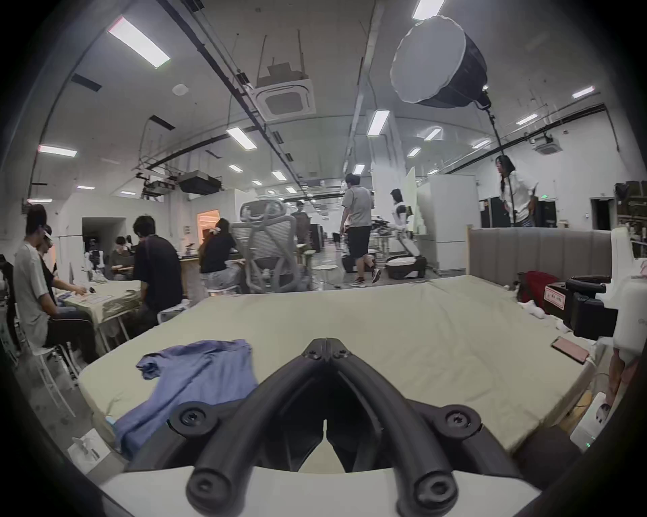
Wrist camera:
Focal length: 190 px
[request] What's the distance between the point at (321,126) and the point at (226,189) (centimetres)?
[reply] The distance from the point at (321,126) to the point at (226,189) is 417.5 cm.
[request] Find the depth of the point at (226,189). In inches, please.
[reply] The range from the camera to the point at (226,189) is 251.0 in.
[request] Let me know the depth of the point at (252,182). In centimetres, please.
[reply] Along the camera's viewing axis, the point at (252,182) is 732.0 cm out.
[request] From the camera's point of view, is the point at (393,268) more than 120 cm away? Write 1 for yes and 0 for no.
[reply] 1
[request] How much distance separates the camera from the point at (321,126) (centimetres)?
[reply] The distance between the lens and the point at (321,126) is 562.8 cm.
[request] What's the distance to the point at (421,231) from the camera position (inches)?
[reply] In this image, the depth of the point at (421,231) is roughly 134.8 in.
